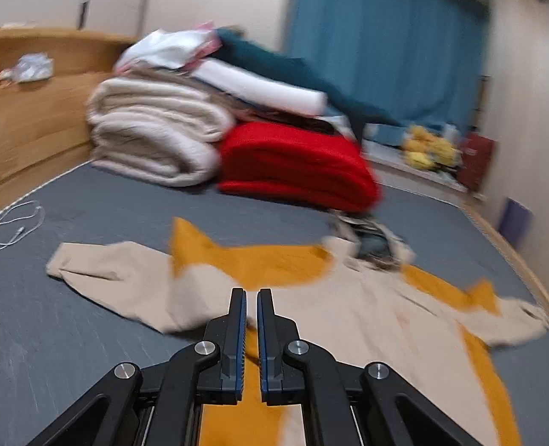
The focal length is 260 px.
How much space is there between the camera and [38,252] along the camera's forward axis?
43.3 centimetres

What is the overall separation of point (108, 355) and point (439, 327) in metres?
0.644

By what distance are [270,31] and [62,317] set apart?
141.3cm

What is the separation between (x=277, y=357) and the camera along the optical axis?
7.9cm

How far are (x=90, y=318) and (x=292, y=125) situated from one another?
828 mm

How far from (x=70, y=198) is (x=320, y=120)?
0.906 meters

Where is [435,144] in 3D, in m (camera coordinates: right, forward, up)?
(1.001, 1.341, 0.480)

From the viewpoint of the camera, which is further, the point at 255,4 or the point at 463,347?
the point at 255,4

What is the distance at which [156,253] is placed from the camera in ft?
1.696

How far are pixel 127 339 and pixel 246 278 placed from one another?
26.1 centimetres

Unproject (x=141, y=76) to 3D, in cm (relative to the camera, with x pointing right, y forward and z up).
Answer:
(-47.8, 76.7, 54.9)

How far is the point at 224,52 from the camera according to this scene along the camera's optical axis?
85.4 cm

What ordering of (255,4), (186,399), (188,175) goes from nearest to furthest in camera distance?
(186,399) < (188,175) < (255,4)

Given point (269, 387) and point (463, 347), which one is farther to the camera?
point (463, 347)

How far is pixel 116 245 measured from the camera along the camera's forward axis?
494 mm

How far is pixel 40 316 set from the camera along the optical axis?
30.6 cm

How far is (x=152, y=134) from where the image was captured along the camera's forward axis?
0.784 metres

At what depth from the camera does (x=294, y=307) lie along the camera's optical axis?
474 millimetres

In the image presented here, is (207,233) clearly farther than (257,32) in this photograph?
No

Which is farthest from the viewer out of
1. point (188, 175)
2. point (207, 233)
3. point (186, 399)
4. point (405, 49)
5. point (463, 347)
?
point (405, 49)

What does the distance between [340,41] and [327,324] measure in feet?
5.892

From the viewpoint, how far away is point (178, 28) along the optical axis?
104.2cm

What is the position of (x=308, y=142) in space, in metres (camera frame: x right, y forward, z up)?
(0.110, 0.800, 0.255)
